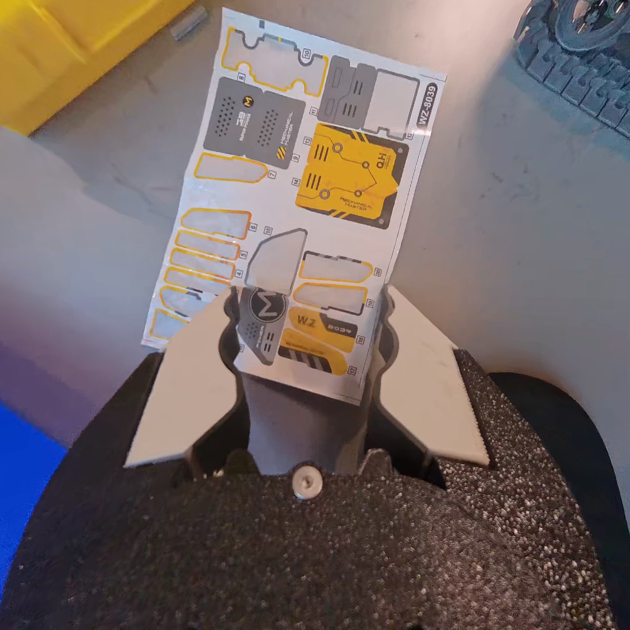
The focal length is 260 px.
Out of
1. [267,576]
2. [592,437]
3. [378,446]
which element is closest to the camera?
[267,576]

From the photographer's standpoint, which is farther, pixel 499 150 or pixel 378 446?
pixel 499 150

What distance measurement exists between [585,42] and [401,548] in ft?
0.789

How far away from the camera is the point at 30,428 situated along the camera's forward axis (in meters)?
0.145

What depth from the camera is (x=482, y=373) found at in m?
0.082

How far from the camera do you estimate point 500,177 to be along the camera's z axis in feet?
0.501

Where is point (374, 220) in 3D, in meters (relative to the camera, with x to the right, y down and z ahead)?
(0.034, -0.054, 0.152)

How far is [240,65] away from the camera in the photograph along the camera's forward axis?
15.2 centimetres

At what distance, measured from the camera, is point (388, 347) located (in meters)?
0.108

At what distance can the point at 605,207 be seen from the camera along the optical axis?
152 millimetres

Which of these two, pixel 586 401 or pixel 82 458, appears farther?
pixel 586 401

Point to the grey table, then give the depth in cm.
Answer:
(511,238), 15.2 cm

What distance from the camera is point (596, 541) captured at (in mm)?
130

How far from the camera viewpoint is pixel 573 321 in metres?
0.152

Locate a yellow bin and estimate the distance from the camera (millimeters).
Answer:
[51,51], 116 millimeters

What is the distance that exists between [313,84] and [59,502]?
20.3 centimetres

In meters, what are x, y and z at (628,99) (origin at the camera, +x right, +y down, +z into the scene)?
(0.175, -0.120, 0.147)

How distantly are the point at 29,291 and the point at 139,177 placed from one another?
0.090 m

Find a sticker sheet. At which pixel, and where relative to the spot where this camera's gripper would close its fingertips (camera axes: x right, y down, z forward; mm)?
[306, 191], offset (-5, -57, -1)

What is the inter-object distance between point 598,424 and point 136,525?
221mm

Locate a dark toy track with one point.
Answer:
(579, 61)
